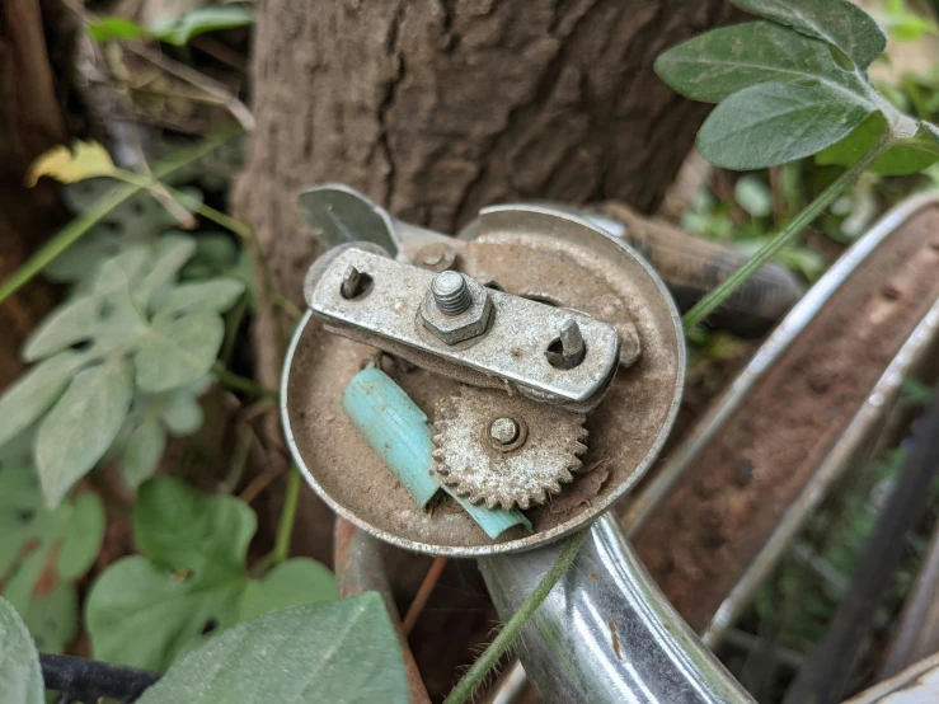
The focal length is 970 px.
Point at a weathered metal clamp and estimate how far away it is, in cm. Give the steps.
Location: (464, 329)
Edge pixels: (306, 278), (611, 375)
Span in the image = sqrt((611 - 306)^2 + (375 - 278)^2) = 320 px
True span ≈ 4.3 cm
Distance = focal length * true span / span in the image = 970 * 4.3 / 320 = 13.0 cm
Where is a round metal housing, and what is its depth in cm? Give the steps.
Location: (540, 277)
Edge pixels: (308, 479), (670, 300)
Span in the image = sqrt((670 - 308)^2 + (479 - 300)^2) = 404 px
True span ≈ 5.9 cm
Distance = focal length * true span / span in the image = 970 * 5.9 / 404 = 14.2 cm
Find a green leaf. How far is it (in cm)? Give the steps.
Location: (188, 577)
Edge pixels: (87, 618), (310, 562)
Span in the image = sqrt((310 - 87)^2 + (618 - 562)^2) = 230 px
True span ≈ 4.6 cm
Distance = focal length * true span / span in the image = 970 * 4.6 / 230 = 19.4 cm
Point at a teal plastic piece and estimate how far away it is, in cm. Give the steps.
Location: (409, 444)
Edge pixels: (350, 381), (497, 536)
Span in the image = sqrt((497 - 350)^2 + (536 - 381)^2) = 214 px
True span ≈ 3.0 cm
Distance = focal length * true span / span in the image = 970 * 3.0 / 214 = 13.6 cm
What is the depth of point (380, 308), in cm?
13.5
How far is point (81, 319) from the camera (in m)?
0.20
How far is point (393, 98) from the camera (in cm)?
19.1
